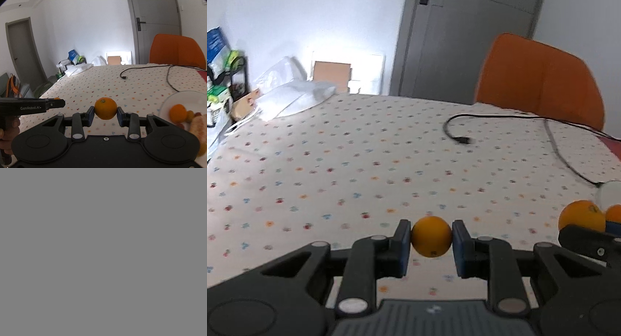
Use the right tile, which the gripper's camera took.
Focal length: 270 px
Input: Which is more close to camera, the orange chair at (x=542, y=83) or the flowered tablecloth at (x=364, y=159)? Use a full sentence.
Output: Between the orange chair at (x=542, y=83) and the flowered tablecloth at (x=364, y=159), the lens is nearest to the flowered tablecloth.
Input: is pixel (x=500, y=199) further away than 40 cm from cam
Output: nope
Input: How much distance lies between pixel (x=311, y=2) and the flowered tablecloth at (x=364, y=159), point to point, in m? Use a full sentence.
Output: Measured in 3D, the distance from pixel (x=311, y=2) to the flowered tablecloth at (x=364, y=159) is 1.494 m.
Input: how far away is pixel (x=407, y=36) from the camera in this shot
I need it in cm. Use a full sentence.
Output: From where the picture was taken, pixel (x=407, y=36) is about 151.6 cm away.
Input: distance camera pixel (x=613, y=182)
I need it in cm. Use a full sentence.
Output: From the viewpoint of this photo, pixel (x=613, y=182) is 30.9 cm away.
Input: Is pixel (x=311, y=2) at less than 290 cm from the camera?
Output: yep
